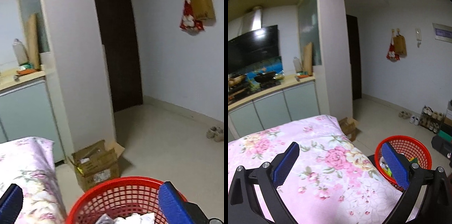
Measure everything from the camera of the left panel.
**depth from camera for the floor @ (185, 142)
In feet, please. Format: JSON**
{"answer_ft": 5.3}

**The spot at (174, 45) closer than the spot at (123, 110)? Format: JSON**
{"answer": true}

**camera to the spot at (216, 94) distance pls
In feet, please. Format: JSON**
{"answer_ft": 5.6}

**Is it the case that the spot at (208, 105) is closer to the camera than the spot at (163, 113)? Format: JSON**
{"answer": true}

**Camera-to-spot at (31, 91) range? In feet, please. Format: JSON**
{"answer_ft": 3.9}

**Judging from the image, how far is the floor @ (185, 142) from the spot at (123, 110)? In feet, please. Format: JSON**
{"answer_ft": 3.3}

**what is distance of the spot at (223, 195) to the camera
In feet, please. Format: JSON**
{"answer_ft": 3.2}

